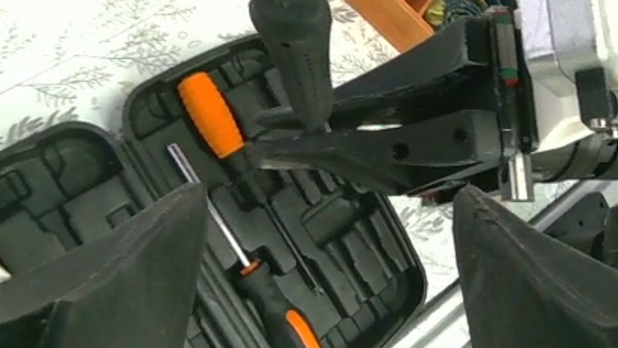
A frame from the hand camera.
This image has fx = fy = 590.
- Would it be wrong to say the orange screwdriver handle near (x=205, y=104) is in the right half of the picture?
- Yes
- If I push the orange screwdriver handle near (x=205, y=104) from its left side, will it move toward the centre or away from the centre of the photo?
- Toward the centre
